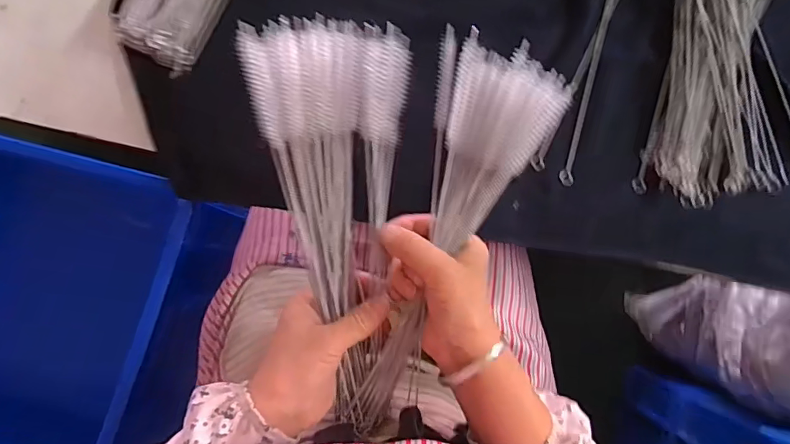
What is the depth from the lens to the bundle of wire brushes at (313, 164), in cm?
34.4
